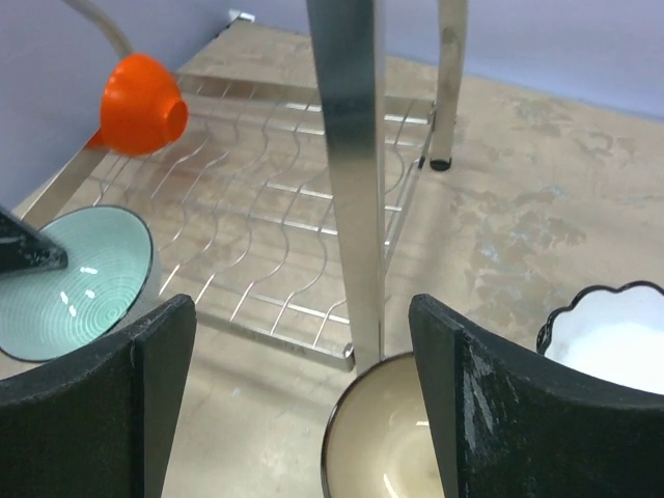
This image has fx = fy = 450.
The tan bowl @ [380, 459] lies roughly 175mm from the fingertips.
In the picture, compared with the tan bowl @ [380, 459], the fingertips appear higher.
